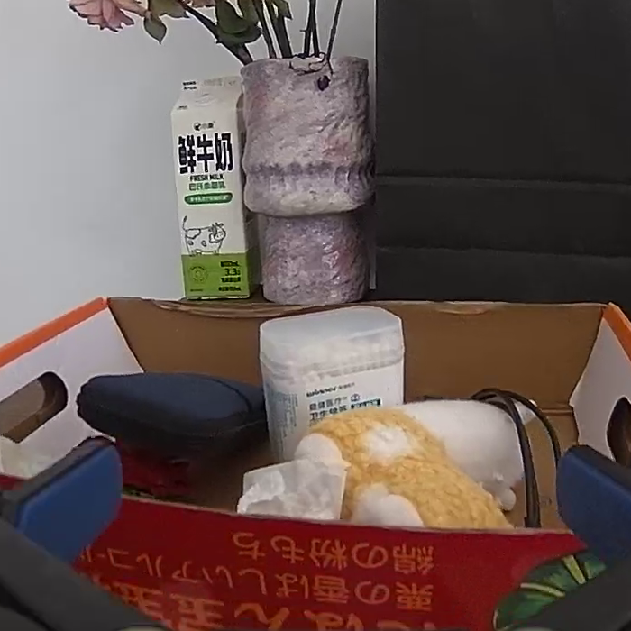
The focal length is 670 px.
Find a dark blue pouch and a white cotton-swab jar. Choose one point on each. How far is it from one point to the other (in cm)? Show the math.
Dark blue pouch: at (169, 407), depth ≈ 27.8 cm
White cotton-swab jar: at (330, 377), depth ≈ 30.8 cm
Offset across the image ≈ 6.9 cm
Depth offset = 30.8 − 27.8 = 3.0 cm
Straight-line distance = √(offset across the image² + depth offset²) = √(6.9² + 3.0²) = 7.5 cm
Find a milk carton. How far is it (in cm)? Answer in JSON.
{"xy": [210, 189], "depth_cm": 68.8}
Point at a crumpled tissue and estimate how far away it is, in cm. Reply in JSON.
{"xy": [288, 486], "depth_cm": 25.3}
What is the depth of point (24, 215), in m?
0.92
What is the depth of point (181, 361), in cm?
44.4
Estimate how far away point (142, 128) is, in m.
0.81
